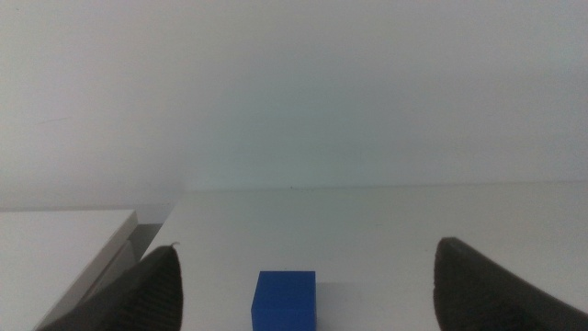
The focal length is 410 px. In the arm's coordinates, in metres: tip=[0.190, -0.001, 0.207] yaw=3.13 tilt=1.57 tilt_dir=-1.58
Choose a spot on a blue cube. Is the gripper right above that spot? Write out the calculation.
Blue cube: pixel (284, 299)
Spot straight below the gripper: below the picture
Error right in the picture ≈ -0.017 m
Error up in the picture ≈ 0.182 m
Picture right, in the arm's axes = (cos(yaw), sin(yaw)) = (cos(3.13), sin(3.13)) = (-1.000, 0.012)
Picture up, in the arm's axes = (-sin(yaw), cos(yaw)) = (-0.012, -1.000)
Move = error right × picture right + error up × picture up = -0.017 × (-1.000, 0.012) + 0.182 × (-0.012, -1.000) = (0.015, -0.182) m
New position = tip + move = (0.190, -0.001) + (0.015, -0.182) = (0.205, -0.183) m
Length of the move = √(0.015² + (-0.182)²) = 0.183 m
Lined up (within 0.02 m)? 0.183 ≥ 0.02, so no
